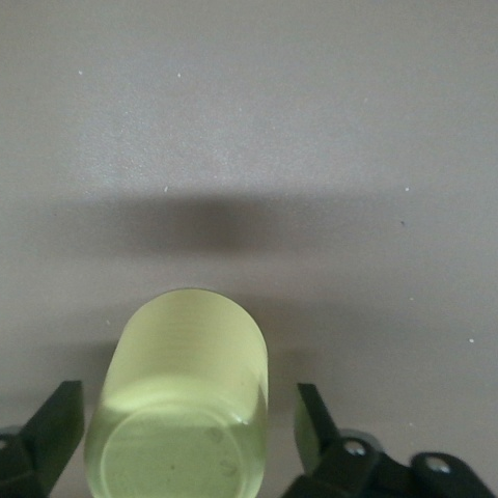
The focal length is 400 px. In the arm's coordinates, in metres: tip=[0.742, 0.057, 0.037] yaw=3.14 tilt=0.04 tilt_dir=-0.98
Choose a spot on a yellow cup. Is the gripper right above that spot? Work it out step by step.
Yellow cup: at (176, 431)
Spot straight below the gripper: (192, 396)
Offset right in the picture ≈ -0.001 m
Offset up in the picture ≈ 0.010 m, ignoring height (the point only appears below the landing spot because of the viewpoint)
Picture right, in the arm's axes = (cos(yaw), sin(yaw)) = (cos(3.14), sin(3.14)) = (-1.000, 0.002)
Picture up, in the arm's axes = (-sin(yaw), cos(yaw)) = (-0.002, -1.000)
Move = offset right × picture right + offset up × picture up = -0.001 × (-1.000, 0.002) + 0.010 × (-0.002, -1.000) = (0.001, -0.010) m
New position = tip + move = (0.742, 0.057) + (0.001, -0.010) = (0.743, 0.047) m
Length of the move = √(0.001² + (-0.010)²) = 0.010 m
Lined up (within 0.02 m)? 0.010 < 0.02, so yes
